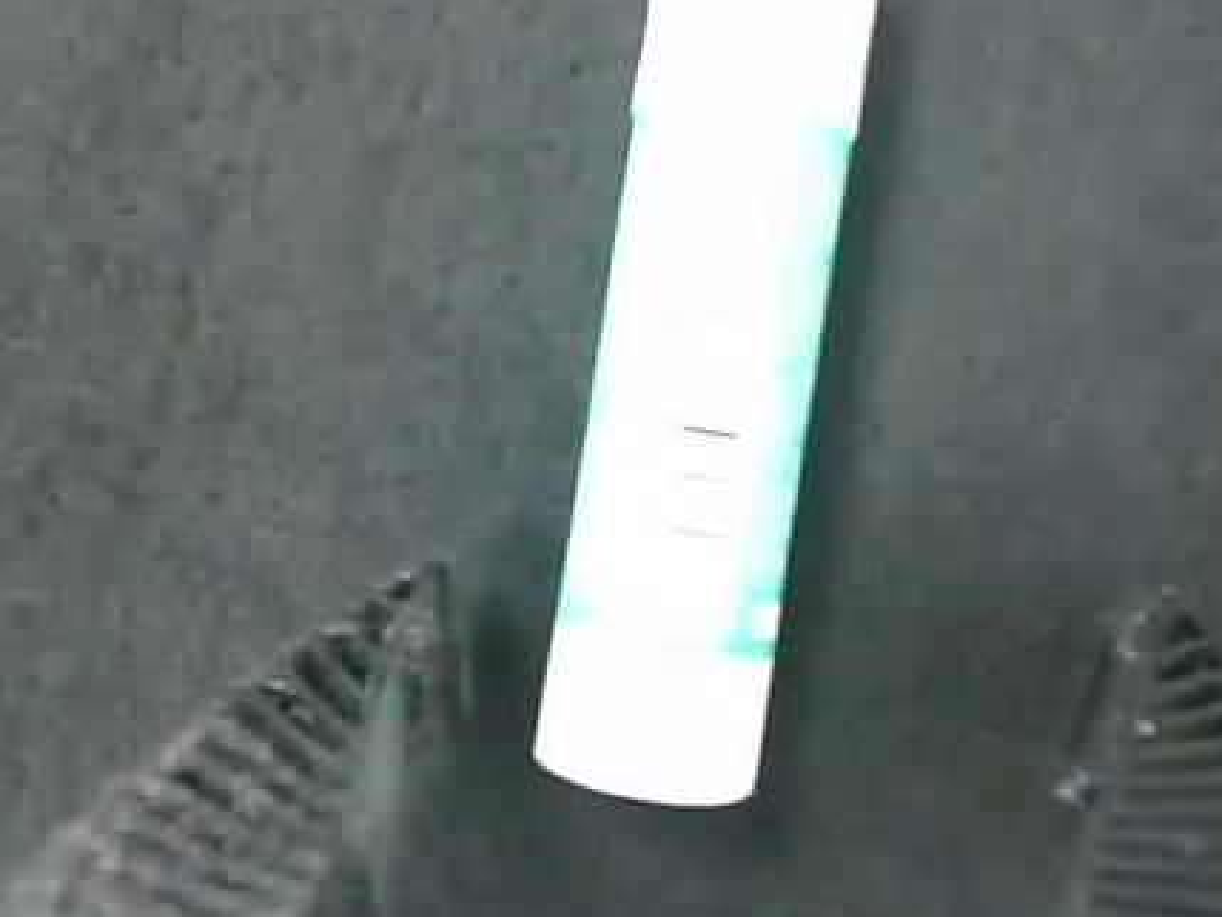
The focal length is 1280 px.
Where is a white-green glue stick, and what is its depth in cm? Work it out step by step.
Pixel: (710, 337)
Endpoints: (604, 307), (821, 341)
Size in the image = sqrt((821 - 604)**2 + (341 - 307)**2) = 220 px
Physical size ~ 2.4 cm
Depth = focal length * physical size / size in the image = 1280 * 2.4 / 220 = 14.0 cm
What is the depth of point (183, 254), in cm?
15.8
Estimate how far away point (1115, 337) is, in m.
0.150
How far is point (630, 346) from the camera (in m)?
0.137
